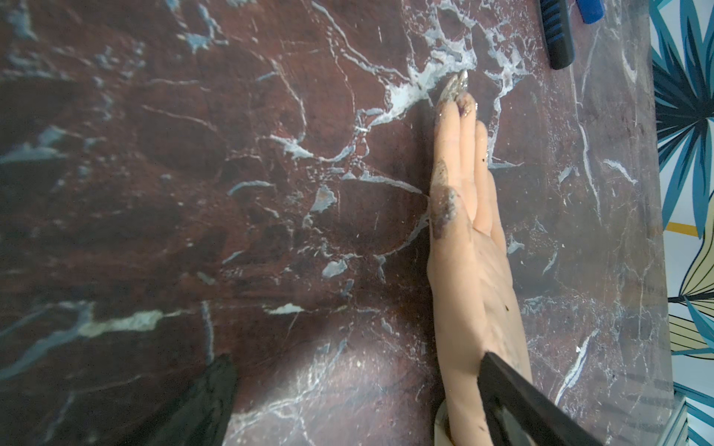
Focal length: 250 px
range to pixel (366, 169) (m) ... 0.133
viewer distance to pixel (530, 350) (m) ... 0.206
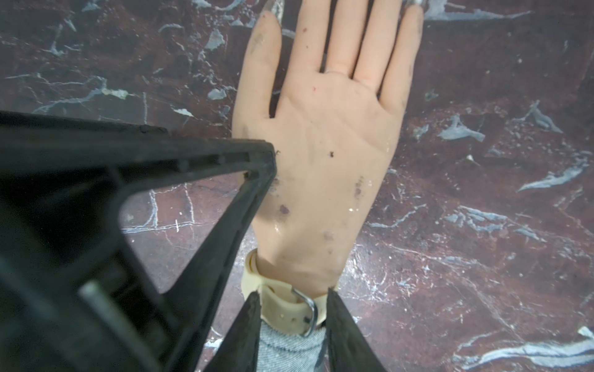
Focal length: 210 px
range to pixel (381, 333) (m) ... 0.153
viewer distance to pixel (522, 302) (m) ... 0.138
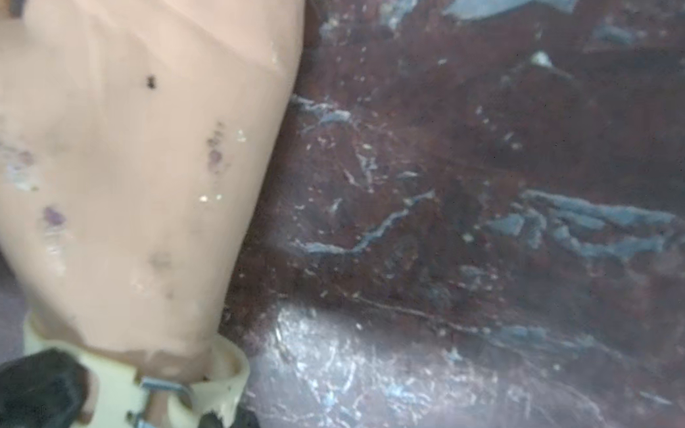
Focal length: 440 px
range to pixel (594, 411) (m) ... 0.134
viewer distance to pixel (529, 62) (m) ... 0.117
